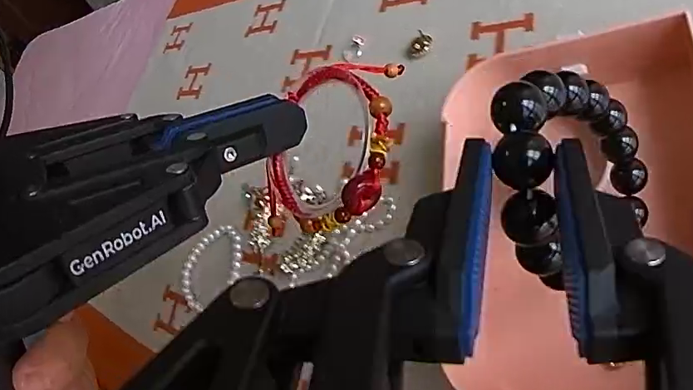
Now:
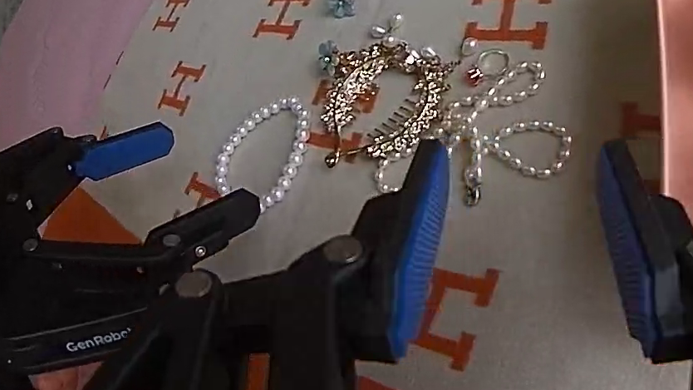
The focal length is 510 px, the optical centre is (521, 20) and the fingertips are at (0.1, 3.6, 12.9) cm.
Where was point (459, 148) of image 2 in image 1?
[339, 266]
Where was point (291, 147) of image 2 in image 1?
[230, 265]
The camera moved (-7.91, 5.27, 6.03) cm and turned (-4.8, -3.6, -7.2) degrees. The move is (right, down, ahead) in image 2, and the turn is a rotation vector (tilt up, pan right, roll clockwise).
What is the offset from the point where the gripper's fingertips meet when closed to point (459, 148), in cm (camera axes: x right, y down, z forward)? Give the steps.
In image 1: (339, 266)
Lens distortion: too large to triangulate
Estimated depth ≈ 22.7 cm
Right of the camera ≈ -2.8 cm
Down from the camera ≈ 5.9 cm
Offset = (right, down, depth) - fingertips = (-2.8, 5.9, 22.7) - (0.1, 3.6, 12.9) = (-2.9, 2.3, 9.8) cm
Between the fingers? no
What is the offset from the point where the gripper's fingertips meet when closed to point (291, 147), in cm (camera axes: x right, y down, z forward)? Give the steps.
In image 1: (230, 265)
Lens distortion: too large to triangulate
Estimated depth ≈ 25.8 cm
Right of the camera ≈ -12.9 cm
Down from the camera ≈ 7.1 cm
Offset = (right, down, depth) - fingertips = (-12.9, 7.1, 25.8) - (0.1, 3.6, 12.9) = (-13.0, 3.5, 12.9) cm
Between the fingers? no
